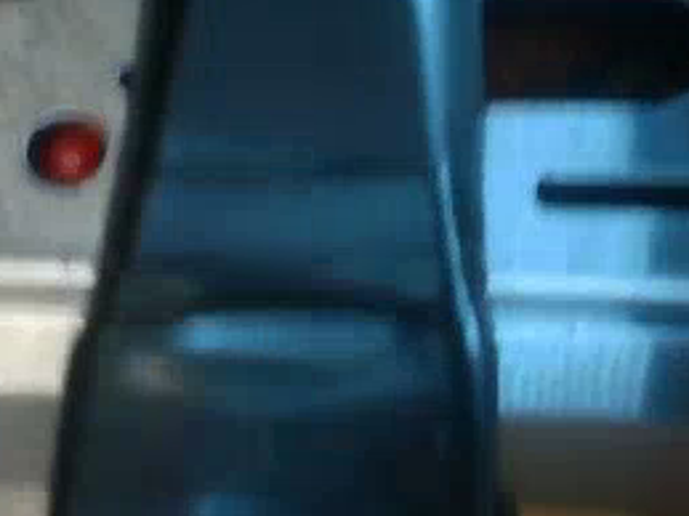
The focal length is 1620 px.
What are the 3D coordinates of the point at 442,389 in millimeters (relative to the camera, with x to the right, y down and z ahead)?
(6, 8, 93)

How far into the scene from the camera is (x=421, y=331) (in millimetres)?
94

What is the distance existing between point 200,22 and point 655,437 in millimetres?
116

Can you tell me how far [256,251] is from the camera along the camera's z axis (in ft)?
0.315

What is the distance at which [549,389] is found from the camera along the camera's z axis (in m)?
0.201

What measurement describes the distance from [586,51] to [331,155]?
128 millimetres

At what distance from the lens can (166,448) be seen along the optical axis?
92 millimetres

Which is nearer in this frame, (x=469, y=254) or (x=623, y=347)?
(x=469, y=254)

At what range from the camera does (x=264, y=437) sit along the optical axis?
92mm

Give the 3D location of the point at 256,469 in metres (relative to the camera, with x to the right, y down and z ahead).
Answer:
(-0.005, 0.012, 0.092)

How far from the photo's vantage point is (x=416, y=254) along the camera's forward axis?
0.315ft

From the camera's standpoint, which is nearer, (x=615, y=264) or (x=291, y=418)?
(x=291, y=418)

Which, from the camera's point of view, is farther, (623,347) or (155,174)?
(623,347)

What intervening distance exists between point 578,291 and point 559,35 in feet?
0.126

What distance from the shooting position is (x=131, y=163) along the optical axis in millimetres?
100

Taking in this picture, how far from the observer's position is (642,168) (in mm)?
207

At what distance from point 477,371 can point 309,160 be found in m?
0.016

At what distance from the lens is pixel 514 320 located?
0.202 metres

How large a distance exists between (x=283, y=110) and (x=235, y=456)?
0.022 metres

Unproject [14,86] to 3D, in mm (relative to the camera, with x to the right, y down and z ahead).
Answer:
(-44, -23, 219)
